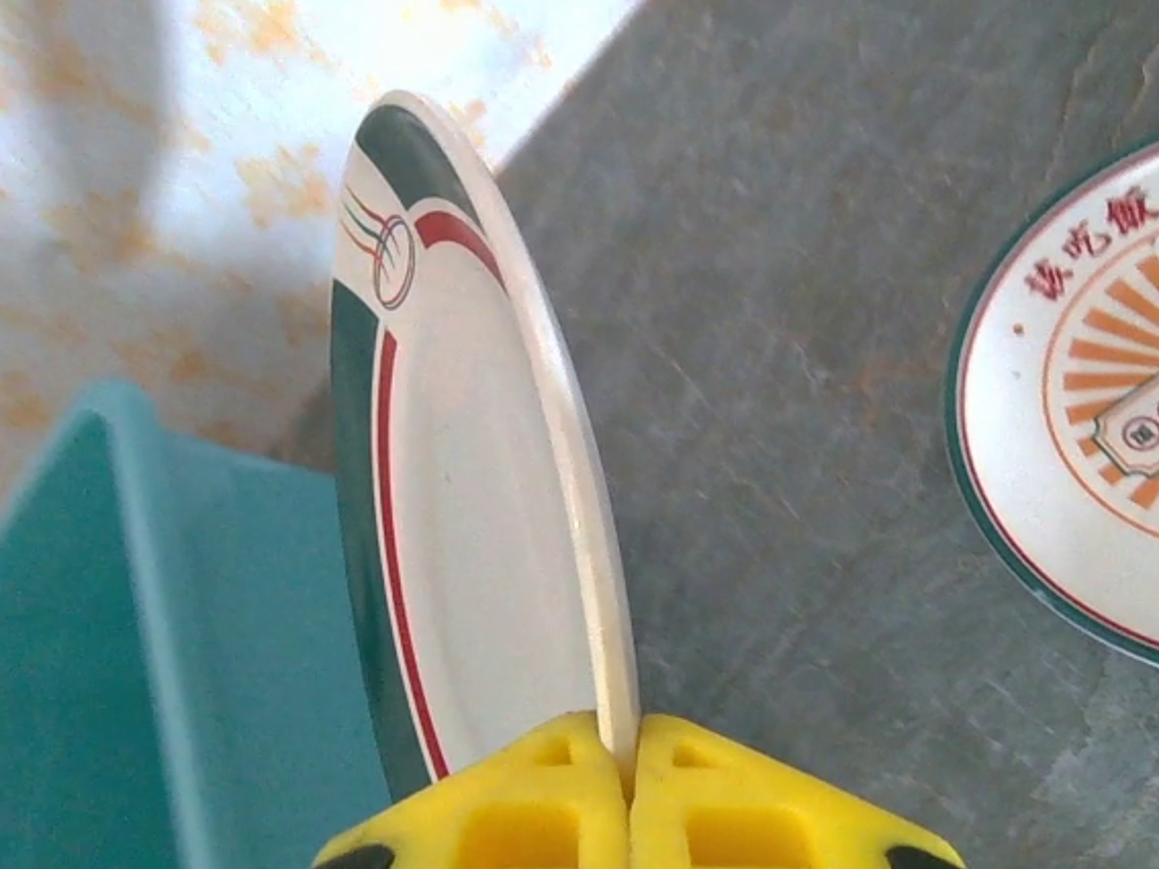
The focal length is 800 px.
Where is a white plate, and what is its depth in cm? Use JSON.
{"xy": [1117, 377], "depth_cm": 27.0}
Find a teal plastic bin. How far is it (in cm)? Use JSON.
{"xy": [176, 745], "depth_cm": 24.0}
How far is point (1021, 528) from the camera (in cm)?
27.1
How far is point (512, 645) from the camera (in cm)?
14.4
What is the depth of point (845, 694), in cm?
31.0
